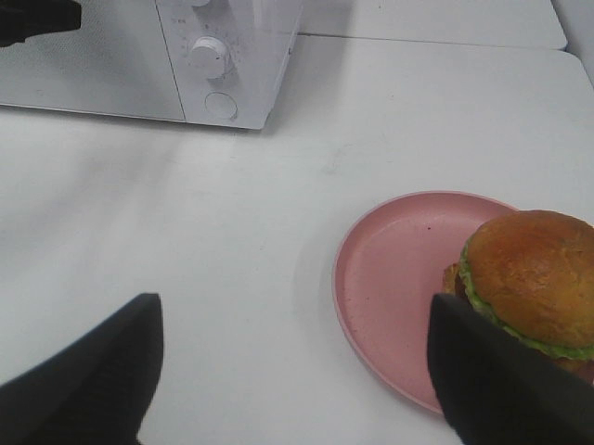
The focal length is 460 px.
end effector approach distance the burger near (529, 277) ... 165 mm
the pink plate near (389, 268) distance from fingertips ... 303 mm
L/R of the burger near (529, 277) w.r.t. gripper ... right
